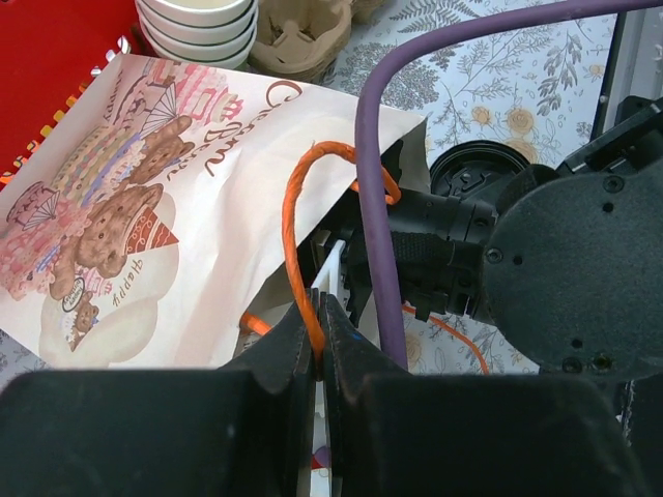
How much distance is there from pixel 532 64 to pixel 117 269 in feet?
1.46

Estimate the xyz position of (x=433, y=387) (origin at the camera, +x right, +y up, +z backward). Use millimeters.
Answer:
(9, -11, -33)

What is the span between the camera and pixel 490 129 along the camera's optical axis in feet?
1.34

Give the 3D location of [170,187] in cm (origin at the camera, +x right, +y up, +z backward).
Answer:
(-8.6, 3.6, -22.8)

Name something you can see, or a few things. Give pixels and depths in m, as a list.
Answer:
- printed paper bag (156, 207): 0.226 m

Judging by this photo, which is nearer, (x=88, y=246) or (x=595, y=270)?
(x=595, y=270)

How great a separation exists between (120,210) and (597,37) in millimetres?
503

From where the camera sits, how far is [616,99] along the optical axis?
16.29 inches

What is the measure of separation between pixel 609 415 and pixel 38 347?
0.878ft

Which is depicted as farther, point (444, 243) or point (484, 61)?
point (484, 61)

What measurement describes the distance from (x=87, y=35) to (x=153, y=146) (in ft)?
0.35

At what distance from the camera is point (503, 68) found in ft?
1.40

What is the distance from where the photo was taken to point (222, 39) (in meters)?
0.28

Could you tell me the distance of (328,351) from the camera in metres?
0.09

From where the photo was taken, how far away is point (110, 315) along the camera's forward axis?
0.721ft

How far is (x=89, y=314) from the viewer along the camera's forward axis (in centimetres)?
22.7

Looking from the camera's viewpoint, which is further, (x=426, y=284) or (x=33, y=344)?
(x=33, y=344)

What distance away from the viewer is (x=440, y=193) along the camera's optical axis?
1.212 ft
